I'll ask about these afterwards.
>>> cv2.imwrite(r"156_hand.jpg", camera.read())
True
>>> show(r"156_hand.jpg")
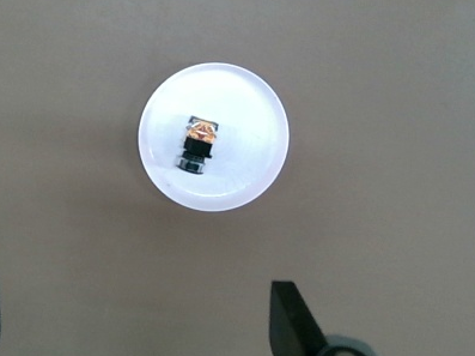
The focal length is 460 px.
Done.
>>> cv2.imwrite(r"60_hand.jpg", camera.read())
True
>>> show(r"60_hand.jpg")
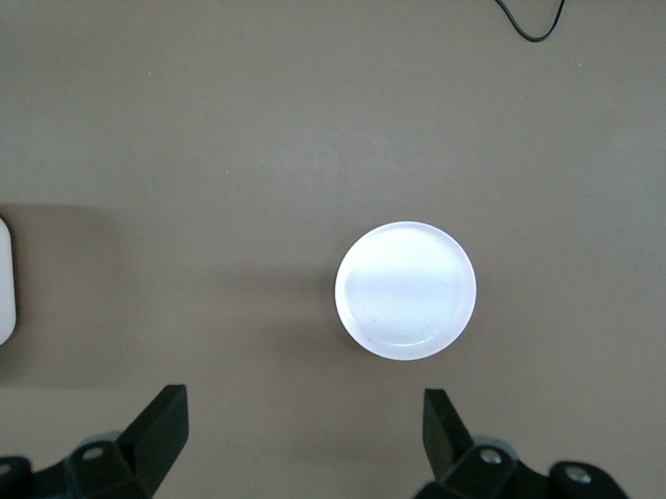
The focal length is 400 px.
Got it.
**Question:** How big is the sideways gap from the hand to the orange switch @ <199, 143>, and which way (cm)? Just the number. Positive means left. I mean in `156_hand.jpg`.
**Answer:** -5.0

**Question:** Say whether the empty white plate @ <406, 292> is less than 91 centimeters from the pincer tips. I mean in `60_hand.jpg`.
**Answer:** yes

